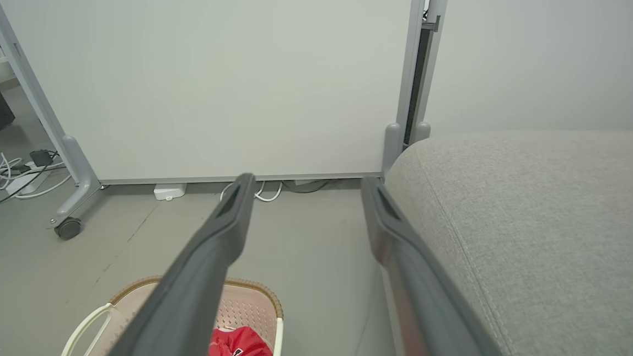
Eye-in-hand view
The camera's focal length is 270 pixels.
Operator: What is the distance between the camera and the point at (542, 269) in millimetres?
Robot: 222
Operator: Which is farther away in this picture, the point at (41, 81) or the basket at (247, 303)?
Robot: point at (41, 81)
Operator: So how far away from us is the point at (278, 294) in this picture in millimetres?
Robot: 598
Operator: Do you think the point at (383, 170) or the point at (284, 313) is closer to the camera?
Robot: point at (284, 313)
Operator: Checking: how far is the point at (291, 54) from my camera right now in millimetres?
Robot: 626
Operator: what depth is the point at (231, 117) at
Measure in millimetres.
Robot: 722
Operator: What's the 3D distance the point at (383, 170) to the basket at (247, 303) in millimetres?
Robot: 535
